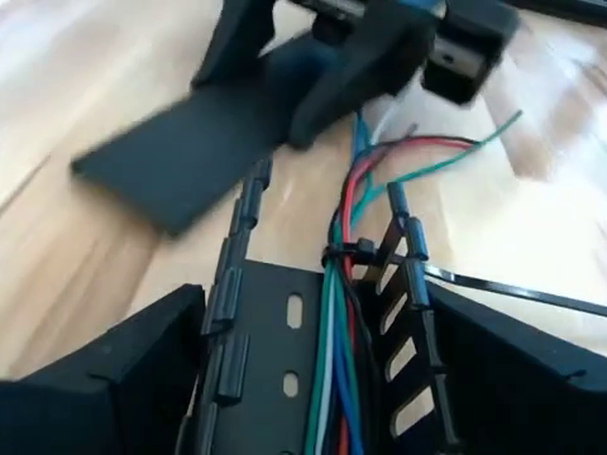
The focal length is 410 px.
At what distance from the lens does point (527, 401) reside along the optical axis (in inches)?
2.64

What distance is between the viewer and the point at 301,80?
0.235 metres

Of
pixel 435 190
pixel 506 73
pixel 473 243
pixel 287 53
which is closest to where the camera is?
pixel 473 243

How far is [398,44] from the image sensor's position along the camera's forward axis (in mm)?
199

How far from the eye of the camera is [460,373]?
85 millimetres

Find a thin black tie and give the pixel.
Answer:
(526, 293)

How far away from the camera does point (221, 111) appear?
0.203m

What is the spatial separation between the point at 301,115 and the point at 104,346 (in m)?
0.151

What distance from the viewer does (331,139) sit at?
21.2 centimetres

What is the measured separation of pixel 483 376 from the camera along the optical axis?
7.8 centimetres

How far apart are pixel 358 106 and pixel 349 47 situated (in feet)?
0.098

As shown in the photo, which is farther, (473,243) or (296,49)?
(296,49)

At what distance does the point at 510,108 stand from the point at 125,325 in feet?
0.897

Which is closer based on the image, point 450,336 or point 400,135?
point 450,336

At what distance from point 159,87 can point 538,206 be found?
19.8 centimetres

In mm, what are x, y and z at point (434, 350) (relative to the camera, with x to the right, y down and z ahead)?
(29, 27, 91)

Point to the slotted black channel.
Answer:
(299,367)

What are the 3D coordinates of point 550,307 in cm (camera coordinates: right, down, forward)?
(9.4, 3.1, 16.2)

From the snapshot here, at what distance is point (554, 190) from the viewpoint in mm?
215
